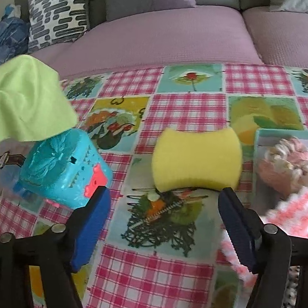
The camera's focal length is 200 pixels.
Prompt: What is the longest measurement of the yellow sponge at 198,157?
Response: about 9.9 centimeters

Prompt: Estimate depth: the bright cover at 185,97.
Response: about 31.8 centimeters

Prompt: I'd like to know the distance between the blue basket at 66,167 and the bright cover at 185,97.
Response: about 21.9 centimeters

